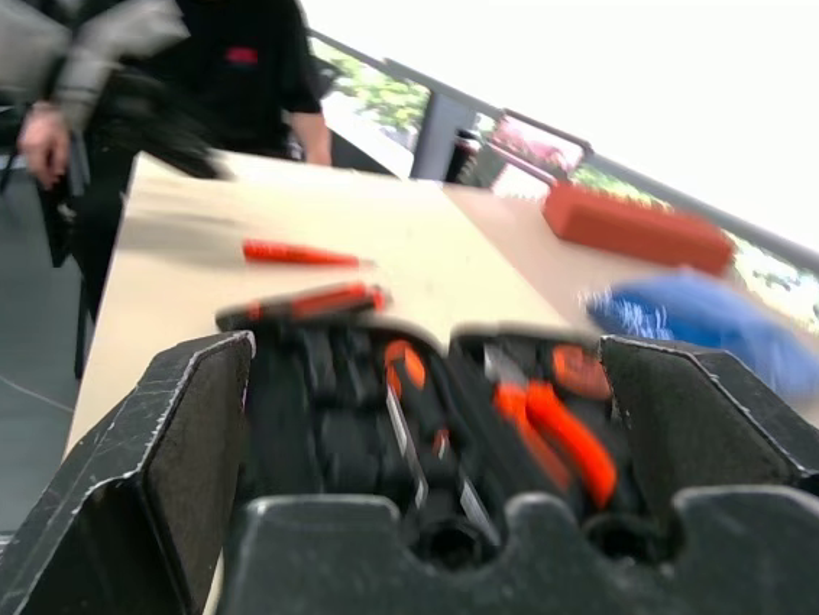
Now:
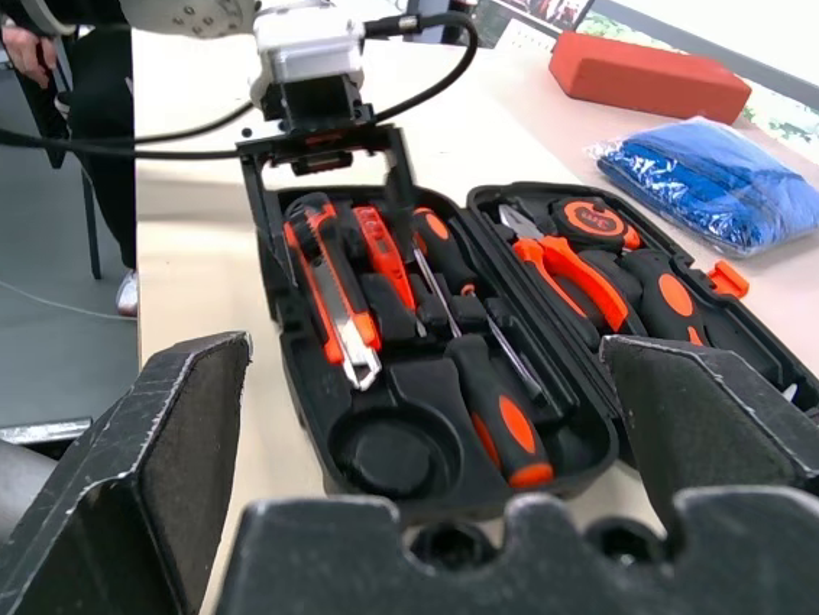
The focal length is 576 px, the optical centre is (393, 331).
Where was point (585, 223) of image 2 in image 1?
[574, 372]
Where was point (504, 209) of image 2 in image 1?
[488, 348]
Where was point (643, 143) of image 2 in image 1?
[632, 291]
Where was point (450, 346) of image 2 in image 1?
[415, 502]
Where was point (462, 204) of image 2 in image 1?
[444, 340]
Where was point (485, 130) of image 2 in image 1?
[475, 266]
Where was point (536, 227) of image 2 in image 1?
[521, 371]
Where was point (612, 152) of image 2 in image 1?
[601, 296]
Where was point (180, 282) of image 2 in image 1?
hidden
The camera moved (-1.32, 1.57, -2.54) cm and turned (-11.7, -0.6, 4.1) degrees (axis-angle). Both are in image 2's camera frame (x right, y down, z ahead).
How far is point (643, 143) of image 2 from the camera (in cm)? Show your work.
In image 1: (632, 291)
Lens distortion: small
With the camera's turn undone = (632, 291) rotated by (11.7, 0.6, -4.1) degrees = (641, 151)
Shift in y = 151 - 143 = 8 px, too small to triangulate
Estimated depth ~ 53.1 cm
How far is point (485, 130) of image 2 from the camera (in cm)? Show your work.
In image 1: (475, 266)
Lens distortion: small
With the camera's turn undone = (475, 266) rotated by (11.7, 0.6, -4.1) degrees = (476, 136)
Shift in x = 476 - 485 = -9 px, too small to triangulate
Estimated depth ~ 58.5 cm
